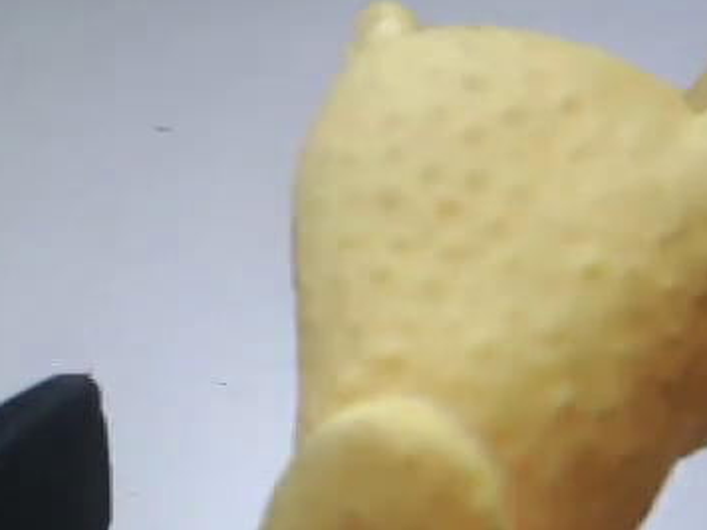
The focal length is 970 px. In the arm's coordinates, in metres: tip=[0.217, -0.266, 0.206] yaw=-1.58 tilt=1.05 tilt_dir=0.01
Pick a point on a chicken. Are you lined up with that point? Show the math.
Chicken: pixel (557, 286)
Going straight down, the gripper lands at: (505, 479)
Gap right in the picture ≈ 0.006 m
Gap up in the picture ≈ 0.009 m
Picture right, in the arm's axes = (cos(yaw), sin(yaw)) = (cos(-1.58), sin(-1.58)) = (-0.009, -1.000)
Picture up, in the arm's axes = (-sin(yaw), cos(yaw)) = (1.000, -0.009)
Move = gap right · picture right + gap up · picture up = 0.006 · (-0.009, -1.000) + 0.009 · (1.000, -0.009) = (0.009, -0.006) m
Target = tip + move = (0.217, -0.266) + (0.009, -0.006) = (0.226, -0.272) m
Distance to move = √(0.009² + (-0.006)²) = 0.011 m
Lined up (within 0.02 m)? 0.011 < 0.02, so yes
